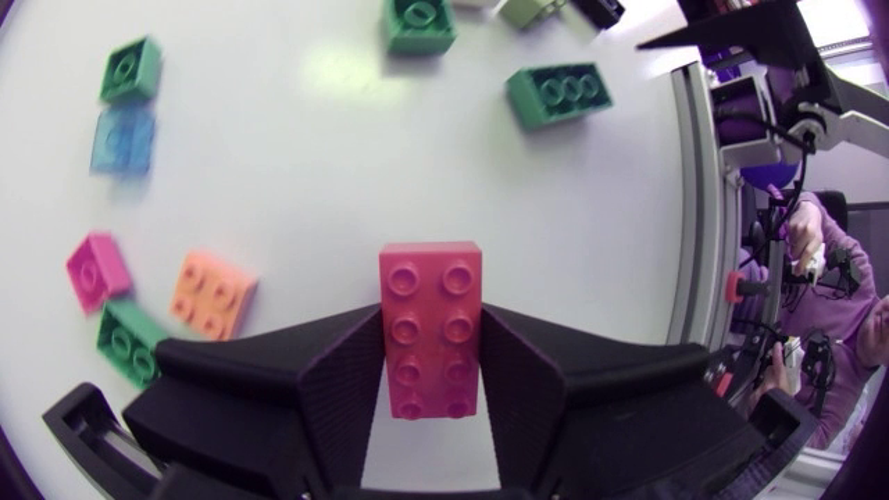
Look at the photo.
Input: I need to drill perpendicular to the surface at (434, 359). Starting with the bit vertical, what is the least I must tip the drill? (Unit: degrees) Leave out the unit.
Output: 16
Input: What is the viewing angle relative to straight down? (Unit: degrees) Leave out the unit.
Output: 19
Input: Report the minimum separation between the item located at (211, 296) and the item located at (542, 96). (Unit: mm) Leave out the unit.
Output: 146
